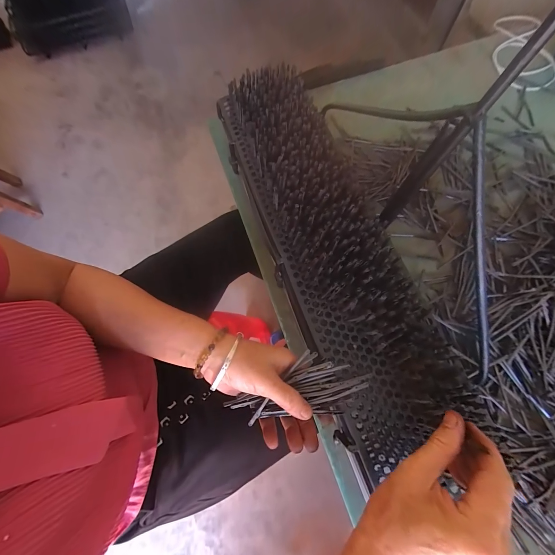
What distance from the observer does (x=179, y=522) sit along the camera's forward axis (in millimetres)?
815

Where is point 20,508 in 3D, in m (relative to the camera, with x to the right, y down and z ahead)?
(-0.164, 0.148, 0.164)

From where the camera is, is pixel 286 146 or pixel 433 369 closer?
pixel 433 369

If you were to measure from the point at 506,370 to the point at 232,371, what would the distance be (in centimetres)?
36.0

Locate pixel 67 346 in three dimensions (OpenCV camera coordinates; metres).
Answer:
(-0.189, 0.062, 0.232)

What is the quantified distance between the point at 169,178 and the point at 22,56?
1.376m

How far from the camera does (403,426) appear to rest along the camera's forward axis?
26.4 cm

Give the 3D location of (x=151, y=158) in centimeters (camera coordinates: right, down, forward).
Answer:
(-60.6, -57.2, 123.8)

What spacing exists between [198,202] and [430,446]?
1.100 m

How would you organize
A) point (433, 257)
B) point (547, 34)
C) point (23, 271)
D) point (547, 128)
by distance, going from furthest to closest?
point (547, 128) > point (433, 257) > point (23, 271) > point (547, 34)

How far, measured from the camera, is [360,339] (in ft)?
0.968

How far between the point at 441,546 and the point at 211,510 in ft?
3.051

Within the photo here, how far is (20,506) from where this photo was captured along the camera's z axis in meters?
0.165

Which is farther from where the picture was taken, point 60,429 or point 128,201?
point 128,201

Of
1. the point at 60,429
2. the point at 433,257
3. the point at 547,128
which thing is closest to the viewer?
the point at 60,429

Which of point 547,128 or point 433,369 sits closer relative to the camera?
point 433,369

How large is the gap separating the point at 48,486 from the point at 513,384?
1.668 feet

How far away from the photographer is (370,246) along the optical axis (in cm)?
30.1

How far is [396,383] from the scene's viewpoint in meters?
0.281

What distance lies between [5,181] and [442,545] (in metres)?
1.900

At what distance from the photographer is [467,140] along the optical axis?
47.7cm

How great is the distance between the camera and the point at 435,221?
0.426 m

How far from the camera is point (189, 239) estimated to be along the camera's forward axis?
0.567 meters
